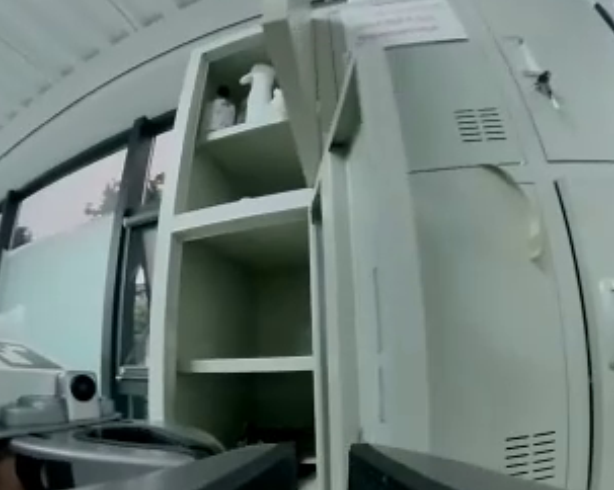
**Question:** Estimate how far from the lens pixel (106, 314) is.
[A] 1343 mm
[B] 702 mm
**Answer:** [A] 1343 mm

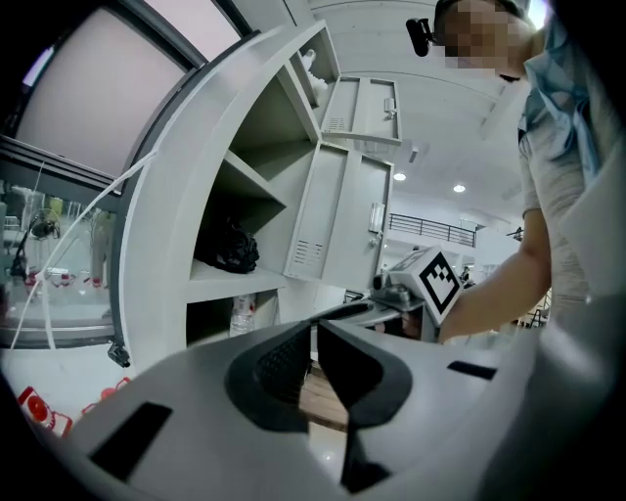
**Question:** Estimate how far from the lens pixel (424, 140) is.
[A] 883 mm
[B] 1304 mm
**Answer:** [B] 1304 mm

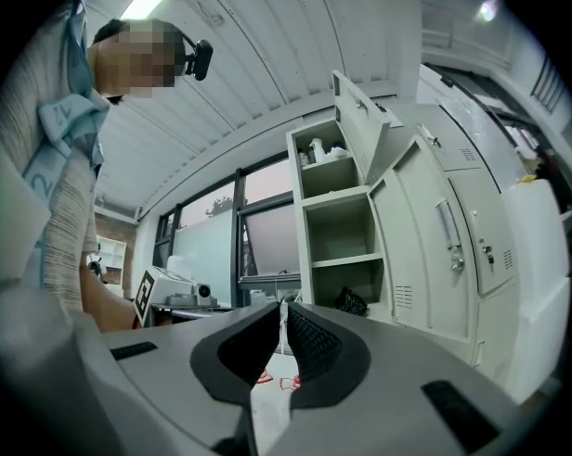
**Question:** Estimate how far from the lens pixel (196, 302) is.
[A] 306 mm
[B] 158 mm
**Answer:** [B] 158 mm

